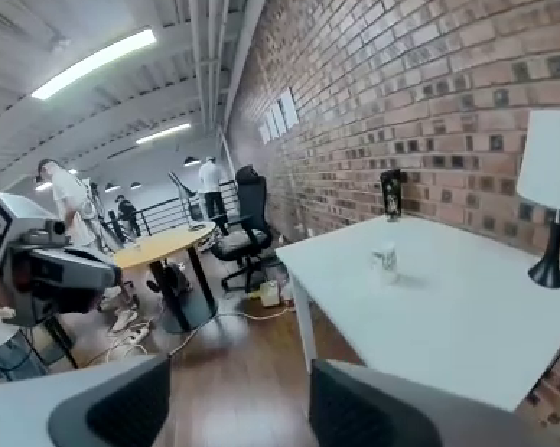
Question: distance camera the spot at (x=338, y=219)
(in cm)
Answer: Approximately 162.1 centimeters.

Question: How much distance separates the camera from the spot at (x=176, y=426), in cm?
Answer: Approximately 80.8 centimeters.

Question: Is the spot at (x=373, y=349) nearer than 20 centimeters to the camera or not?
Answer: No.

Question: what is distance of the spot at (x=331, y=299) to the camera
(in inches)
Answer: Approximately 20.5 inches.

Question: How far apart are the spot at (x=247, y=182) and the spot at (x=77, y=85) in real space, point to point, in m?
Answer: Approximately 2.414 meters.

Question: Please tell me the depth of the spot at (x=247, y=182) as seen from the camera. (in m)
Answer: Approximately 2.218 meters.

